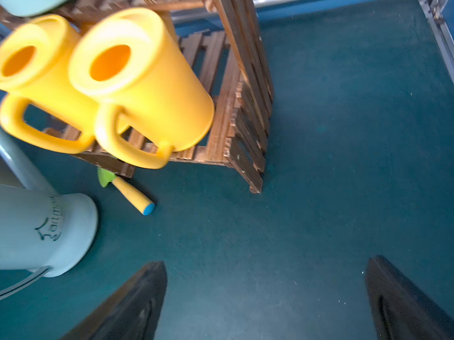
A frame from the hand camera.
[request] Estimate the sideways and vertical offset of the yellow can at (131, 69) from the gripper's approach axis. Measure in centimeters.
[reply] 11 cm left; 7 cm up.
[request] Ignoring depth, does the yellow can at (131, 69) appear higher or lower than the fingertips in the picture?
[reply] Higher.
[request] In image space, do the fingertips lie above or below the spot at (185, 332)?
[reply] Above.
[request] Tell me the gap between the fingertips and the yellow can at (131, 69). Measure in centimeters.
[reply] 18 cm.
